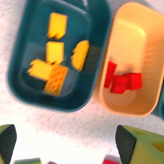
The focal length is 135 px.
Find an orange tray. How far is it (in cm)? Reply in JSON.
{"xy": [147, 30], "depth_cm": 35.8}
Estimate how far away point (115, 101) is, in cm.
36.1
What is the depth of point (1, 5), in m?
0.272
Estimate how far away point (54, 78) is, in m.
0.286
